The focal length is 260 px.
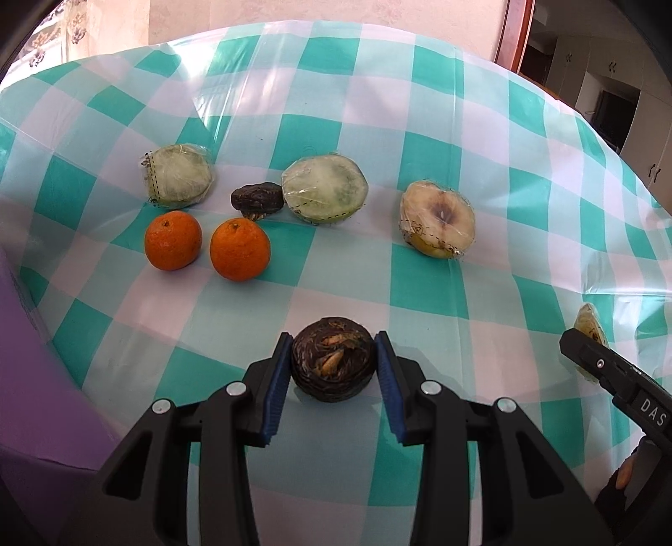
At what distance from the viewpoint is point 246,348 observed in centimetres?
12.6

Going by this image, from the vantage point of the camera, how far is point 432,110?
19.2cm

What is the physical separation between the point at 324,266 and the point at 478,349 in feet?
0.371

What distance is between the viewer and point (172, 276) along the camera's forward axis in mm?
148

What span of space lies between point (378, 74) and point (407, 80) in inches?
1.11

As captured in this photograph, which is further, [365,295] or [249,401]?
[365,295]

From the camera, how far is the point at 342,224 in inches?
7.75

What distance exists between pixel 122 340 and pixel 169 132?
8.28 inches

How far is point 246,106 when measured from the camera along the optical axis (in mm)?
205

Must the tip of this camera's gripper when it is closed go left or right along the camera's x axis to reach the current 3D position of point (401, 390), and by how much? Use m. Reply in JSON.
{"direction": "right", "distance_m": 0.021}

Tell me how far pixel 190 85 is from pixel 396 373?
337mm

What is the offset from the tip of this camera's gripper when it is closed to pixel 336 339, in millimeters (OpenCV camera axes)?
(1, -9, -26)

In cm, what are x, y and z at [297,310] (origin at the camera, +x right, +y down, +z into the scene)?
(-2.1, 1.9, 14.5)

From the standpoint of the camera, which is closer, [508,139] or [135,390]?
[135,390]

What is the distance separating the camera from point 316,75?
0.640ft

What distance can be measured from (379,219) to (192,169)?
0.163 meters

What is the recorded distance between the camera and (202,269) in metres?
0.155

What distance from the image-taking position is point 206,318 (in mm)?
134

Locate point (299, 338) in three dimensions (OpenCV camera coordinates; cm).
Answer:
(-1.6, 2.7, 10.9)

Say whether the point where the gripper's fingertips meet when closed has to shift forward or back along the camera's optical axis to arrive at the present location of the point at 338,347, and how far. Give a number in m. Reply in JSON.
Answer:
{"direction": "back", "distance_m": 0.029}

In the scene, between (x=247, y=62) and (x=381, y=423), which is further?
(x=247, y=62)

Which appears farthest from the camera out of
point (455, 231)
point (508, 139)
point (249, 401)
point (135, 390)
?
point (508, 139)

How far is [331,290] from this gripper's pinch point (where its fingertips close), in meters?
0.037

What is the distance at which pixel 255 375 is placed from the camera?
85 millimetres

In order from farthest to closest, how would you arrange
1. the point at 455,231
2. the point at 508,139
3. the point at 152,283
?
1. the point at 508,139
2. the point at 455,231
3. the point at 152,283

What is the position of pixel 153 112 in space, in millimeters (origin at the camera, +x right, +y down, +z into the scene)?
(-190, -172, 180)

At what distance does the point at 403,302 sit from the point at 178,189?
190 millimetres
